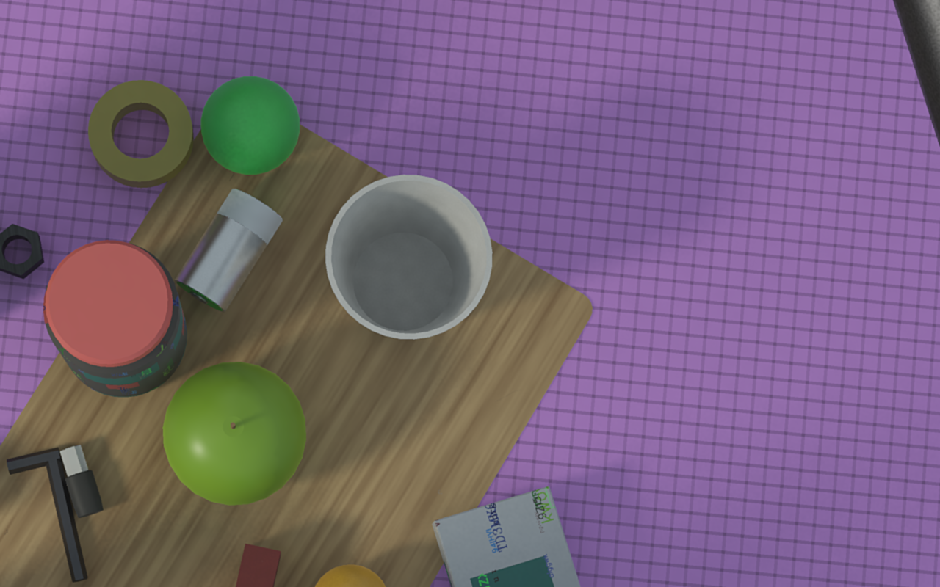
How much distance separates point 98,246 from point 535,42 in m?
0.306

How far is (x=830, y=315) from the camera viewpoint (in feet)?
5.016

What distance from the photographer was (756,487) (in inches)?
59.50

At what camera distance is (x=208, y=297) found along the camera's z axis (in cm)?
147.5

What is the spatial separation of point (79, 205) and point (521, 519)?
0.304 m

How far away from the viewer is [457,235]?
4.846ft

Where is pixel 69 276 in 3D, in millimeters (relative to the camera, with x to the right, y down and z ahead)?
(-204, -9, 1372)

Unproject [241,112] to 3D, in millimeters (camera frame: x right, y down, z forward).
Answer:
(-124, -99, 1469)

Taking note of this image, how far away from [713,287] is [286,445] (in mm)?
266

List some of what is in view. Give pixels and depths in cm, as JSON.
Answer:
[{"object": "hex key", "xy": [60, 503], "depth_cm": 147.7}, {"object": "battery", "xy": [228, 250], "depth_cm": 147.9}]

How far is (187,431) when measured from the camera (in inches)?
56.32

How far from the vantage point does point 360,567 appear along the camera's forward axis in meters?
1.461

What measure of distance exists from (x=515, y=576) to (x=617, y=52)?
0.308 meters

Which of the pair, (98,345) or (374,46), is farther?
(374,46)

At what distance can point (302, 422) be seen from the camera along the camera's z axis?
1454 mm

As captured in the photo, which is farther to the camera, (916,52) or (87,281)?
(87,281)

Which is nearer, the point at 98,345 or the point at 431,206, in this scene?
the point at 98,345

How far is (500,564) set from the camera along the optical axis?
1.466 m
